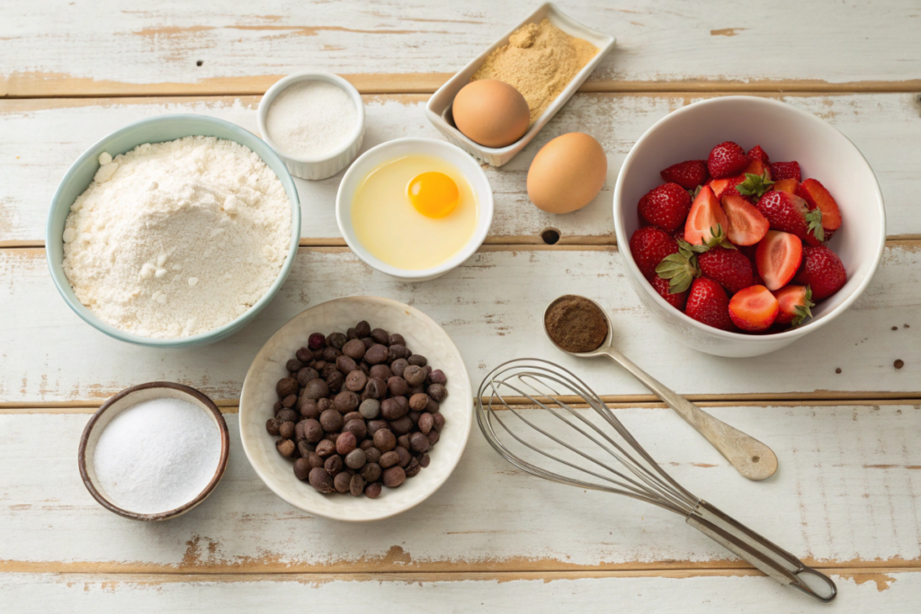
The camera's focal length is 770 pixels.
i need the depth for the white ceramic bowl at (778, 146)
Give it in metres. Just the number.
0.498

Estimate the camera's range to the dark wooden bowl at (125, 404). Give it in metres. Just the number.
0.490

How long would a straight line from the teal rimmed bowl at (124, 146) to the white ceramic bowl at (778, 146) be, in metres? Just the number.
0.424

